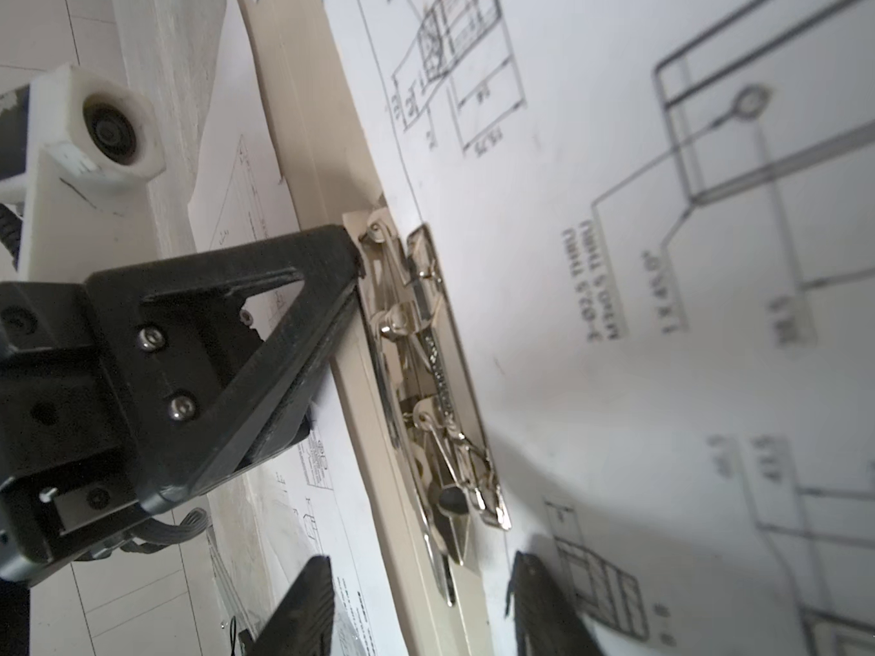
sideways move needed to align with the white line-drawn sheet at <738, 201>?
4.0 cm to the right
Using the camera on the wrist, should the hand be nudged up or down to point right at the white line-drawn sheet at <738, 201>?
up
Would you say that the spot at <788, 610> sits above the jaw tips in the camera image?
no
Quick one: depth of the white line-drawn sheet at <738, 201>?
5.3 cm
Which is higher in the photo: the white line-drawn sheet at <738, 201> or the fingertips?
the white line-drawn sheet at <738, 201>
